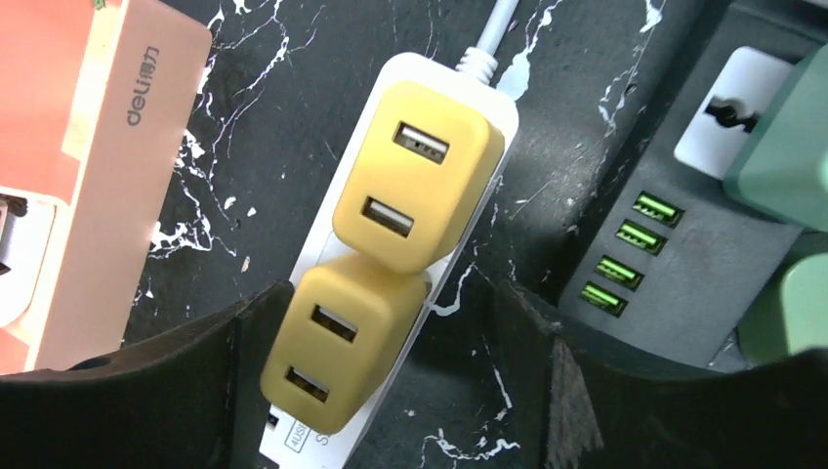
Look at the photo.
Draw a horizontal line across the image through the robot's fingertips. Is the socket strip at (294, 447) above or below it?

below

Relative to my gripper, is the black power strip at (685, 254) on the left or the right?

right

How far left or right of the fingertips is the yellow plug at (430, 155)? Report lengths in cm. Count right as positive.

1.1

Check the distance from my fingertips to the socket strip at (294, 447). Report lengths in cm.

6.5

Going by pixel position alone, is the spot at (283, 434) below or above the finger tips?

below

